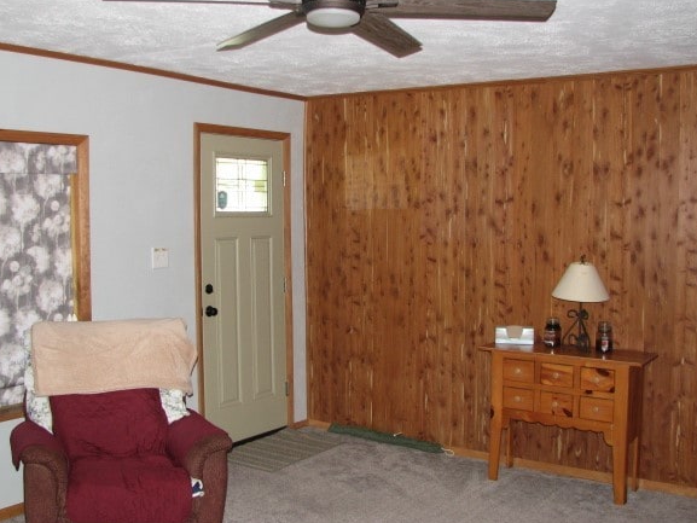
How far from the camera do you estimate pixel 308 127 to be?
18.4 ft

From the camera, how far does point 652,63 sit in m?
4.19

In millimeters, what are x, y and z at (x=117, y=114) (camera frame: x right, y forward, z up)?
(-1247, 4391, 796)

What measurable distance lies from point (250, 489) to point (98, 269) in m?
1.45

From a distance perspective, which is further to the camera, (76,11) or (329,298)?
(329,298)

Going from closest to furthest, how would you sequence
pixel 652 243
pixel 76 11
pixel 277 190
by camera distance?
1. pixel 76 11
2. pixel 652 243
3. pixel 277 190

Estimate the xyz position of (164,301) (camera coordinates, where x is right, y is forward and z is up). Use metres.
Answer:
(-1.06, 4.70, -0.23)

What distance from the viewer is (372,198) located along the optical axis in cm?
536

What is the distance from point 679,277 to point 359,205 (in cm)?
206

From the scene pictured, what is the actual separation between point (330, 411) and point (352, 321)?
26.3 inches

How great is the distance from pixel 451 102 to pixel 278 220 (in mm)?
1399

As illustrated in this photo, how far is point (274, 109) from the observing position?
5401mm

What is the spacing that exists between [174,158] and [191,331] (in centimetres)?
103

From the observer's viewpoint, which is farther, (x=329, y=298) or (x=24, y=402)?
(x=329, y=298)

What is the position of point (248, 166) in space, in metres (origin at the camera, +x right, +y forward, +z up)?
(-0.65, 5.29, 0.62)

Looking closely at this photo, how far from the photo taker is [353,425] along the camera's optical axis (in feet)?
18.1

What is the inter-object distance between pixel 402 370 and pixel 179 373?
71.4 inches

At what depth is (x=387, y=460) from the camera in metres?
4.91

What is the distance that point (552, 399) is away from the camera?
14.3 ft

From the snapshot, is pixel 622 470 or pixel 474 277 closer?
pixel 622 470

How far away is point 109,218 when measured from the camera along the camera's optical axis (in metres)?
4.37

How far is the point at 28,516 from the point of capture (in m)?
3.04

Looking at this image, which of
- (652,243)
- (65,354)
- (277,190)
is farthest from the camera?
(277,190)
